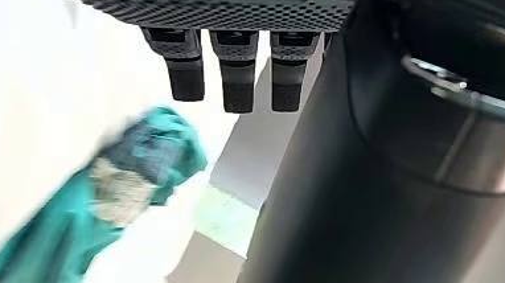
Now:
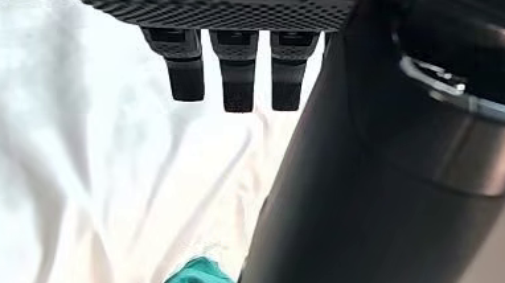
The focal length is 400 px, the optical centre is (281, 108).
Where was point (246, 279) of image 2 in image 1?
on the gripper
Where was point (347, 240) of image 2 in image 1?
on the gripper
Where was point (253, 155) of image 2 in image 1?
out of view
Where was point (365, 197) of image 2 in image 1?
on the gripper
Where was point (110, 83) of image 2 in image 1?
out of view
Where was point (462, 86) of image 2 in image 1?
on the gripper
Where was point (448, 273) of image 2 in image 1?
on the gripper
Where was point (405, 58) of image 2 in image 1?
on the gripper
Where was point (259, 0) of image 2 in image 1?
on the gripper
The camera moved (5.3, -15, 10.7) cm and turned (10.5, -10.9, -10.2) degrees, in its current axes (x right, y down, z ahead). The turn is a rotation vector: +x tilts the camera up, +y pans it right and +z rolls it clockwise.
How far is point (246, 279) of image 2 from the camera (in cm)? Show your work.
In image 1: it moves with the camera, so can't triangulate
Estimated depth ≈ 7.9 cm
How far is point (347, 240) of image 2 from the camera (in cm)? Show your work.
In image 1: it moves with the camera, so can't triangulate
Estimated depth ≈ 6.2 cm
